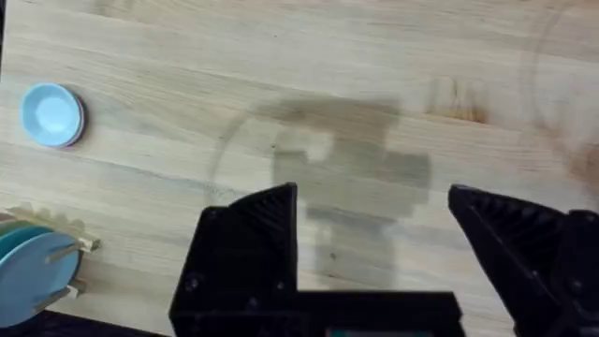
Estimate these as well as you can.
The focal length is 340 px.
Depth of the wooden table located at (375, 84) from the viewer? Tell me briefly.
Answer: Around 0.423 meters.
From this vantage point, how far off is pixel (194, 14)? Tell me briefly.
Answer: 0.433 meters.
Distance of pixel (113, 113) from the lens? Tell me briefly.
Answer: Pixel (113, 113) sits about 0.454 meters away.
how far is the wooden table located at (375, 84) from pixel (113, 113) in real life
Tell me briefly.
Answer: I'd say 0.344 meters.
